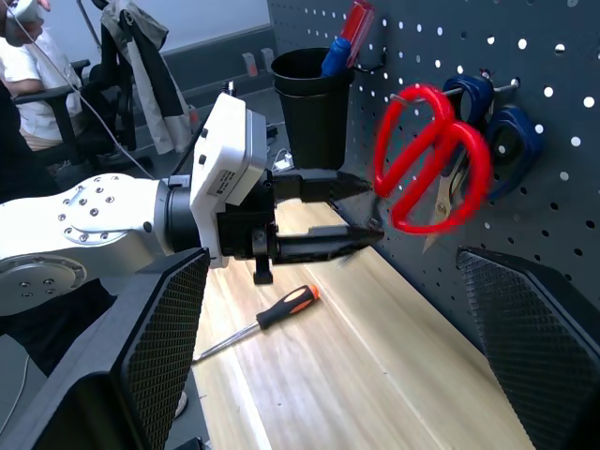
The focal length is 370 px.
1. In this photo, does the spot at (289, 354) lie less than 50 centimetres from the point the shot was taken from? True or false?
True.
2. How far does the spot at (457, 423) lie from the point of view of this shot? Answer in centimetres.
Approximately 33.2 centimetres.
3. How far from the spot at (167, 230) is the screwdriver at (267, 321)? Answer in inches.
Approximately 10.3 inches.
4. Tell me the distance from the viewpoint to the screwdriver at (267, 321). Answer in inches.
Approximately 17.9 inches.
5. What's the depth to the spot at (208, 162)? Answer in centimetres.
Approximately 18.2 centimetres.
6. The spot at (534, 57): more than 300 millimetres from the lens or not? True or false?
False.
